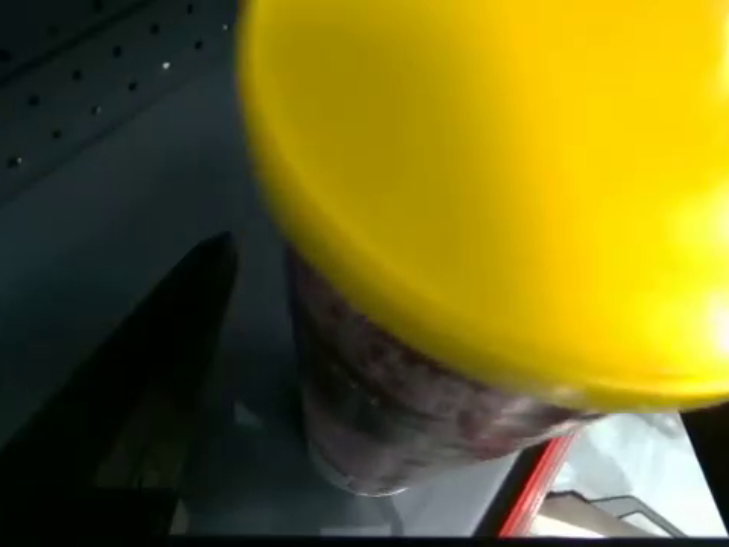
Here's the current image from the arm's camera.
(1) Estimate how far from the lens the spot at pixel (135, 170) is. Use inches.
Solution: 11 inches
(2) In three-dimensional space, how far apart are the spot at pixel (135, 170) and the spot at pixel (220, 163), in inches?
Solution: 2 inches
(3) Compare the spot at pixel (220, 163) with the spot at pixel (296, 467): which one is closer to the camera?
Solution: The spot at pixel (296, 467)
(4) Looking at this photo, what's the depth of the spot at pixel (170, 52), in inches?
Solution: 11 inches
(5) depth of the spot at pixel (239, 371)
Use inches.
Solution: 9 inches
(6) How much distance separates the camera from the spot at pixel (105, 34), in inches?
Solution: 10 inches
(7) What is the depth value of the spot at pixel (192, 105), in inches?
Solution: 12 inches
